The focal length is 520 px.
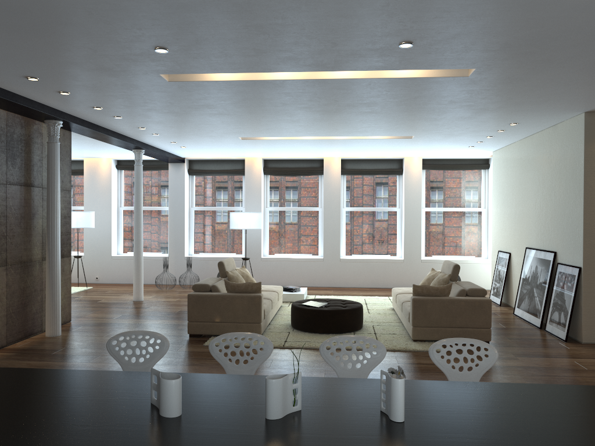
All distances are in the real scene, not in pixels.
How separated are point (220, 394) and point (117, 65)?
3409 mm

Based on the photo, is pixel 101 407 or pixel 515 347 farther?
pixel 515 347

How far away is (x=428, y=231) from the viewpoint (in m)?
12.1

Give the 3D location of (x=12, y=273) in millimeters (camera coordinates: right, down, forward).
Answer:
(-3570, 630, 6454)

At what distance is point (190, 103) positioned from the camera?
6284 mm

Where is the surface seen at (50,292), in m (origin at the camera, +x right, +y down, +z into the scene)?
(-3.31, 0.94, 6.89)

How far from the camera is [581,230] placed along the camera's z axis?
22.0 feet

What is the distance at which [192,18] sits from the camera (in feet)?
11.8

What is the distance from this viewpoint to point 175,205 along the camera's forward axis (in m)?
12.2

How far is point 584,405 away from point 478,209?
10024mm

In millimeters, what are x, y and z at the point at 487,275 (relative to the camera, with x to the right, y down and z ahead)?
(4286, 1188, 11640)

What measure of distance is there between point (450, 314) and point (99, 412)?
5138mm

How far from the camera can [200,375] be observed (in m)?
2.86

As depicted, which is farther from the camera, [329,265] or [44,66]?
[329,265]

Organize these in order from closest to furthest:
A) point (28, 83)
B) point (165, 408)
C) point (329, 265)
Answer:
point (165, 408) < point (28, 83) < point (329, 265)

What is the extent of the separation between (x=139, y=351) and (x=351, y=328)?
2821 millimetres

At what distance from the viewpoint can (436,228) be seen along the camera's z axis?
39.5 feet

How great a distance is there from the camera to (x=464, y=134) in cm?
847

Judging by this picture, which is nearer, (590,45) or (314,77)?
(590,45)

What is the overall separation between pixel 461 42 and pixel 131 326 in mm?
5905

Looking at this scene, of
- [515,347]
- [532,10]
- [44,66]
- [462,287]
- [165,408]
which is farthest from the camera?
[462,287]

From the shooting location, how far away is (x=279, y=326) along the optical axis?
756 centimetres

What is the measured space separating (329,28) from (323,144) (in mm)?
5941
